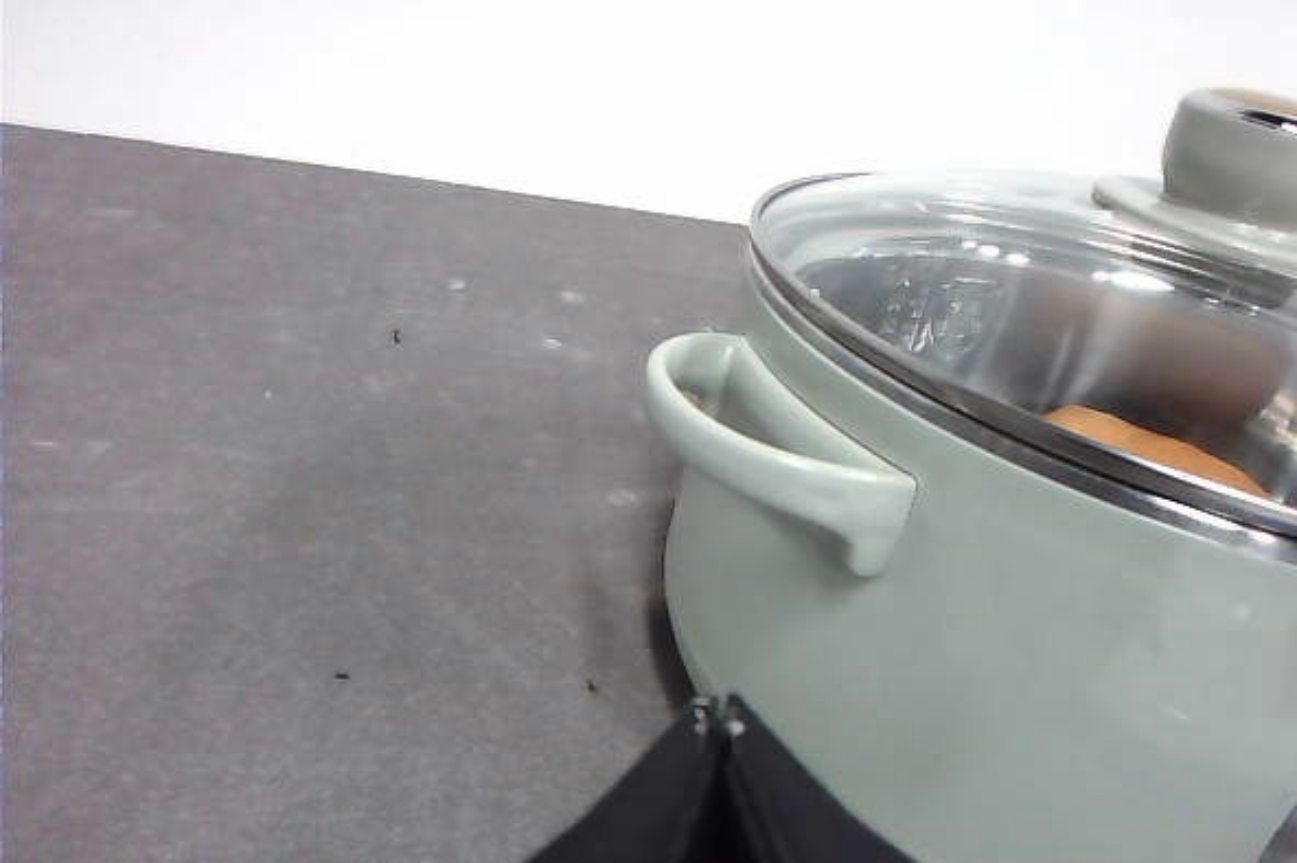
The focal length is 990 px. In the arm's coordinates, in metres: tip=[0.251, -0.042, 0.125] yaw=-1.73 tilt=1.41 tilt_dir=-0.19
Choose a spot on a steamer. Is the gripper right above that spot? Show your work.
Steamer: pixel (1030, 658)
Spot straight below the gripper: below the picture
Offset right in the picture ≈ 0.063 m
Offset up in the picture ≈ 0.048 m
Picture right, in the arm's axes = (cos(yaw), sin(yaw)) = (cos(-1.73), sin(-1.73)) = (-0.159, -0.987)
Picture up, in the arm's axes = (-sin(yaw), cos(yaw)) = (0.987, -0.159)
Move = offset right * picture right + offset up * picture up = 0.063 * (-0.159, -0.987) + 0.048 * (0.987, -0.159) = (0.037, -0.070) m
Goal = tip + move = (0.251, -0.042) + (0.037, -0.070) = (0.288, -0.112) m
Length of the move = sqrt(0.037^2 + (-0.070)^2) = 0.079 m
Lined up (within 0.02 m)? 0.079 >= 0.02, so no
